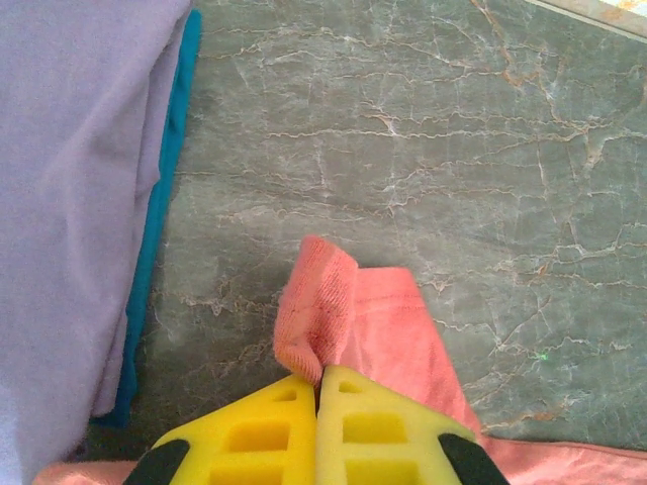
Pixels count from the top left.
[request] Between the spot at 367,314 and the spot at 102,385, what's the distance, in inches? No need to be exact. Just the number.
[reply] 5
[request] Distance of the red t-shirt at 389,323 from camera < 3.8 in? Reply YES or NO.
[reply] NO
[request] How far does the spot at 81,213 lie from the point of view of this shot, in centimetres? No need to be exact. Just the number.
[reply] 15
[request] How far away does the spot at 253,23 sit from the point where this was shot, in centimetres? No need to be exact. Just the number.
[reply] 21
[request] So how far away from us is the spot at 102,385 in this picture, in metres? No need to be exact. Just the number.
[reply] 0.15
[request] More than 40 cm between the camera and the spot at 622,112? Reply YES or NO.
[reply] NO
